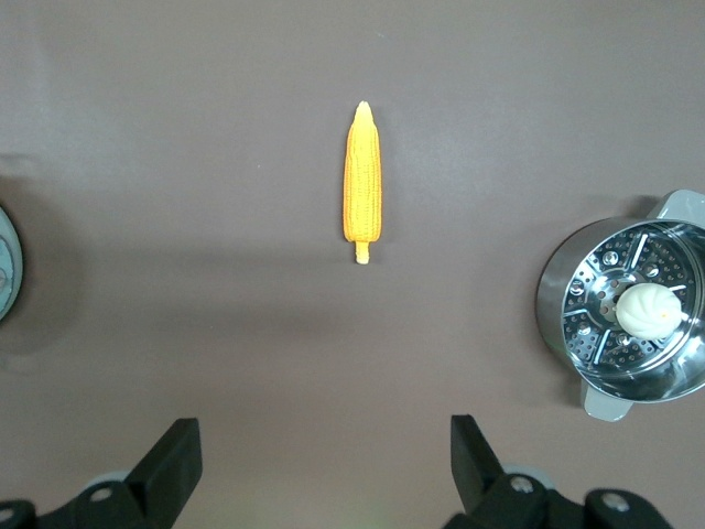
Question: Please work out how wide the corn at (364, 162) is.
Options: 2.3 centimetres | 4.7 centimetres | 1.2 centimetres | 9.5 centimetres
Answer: 4.7 centimetres

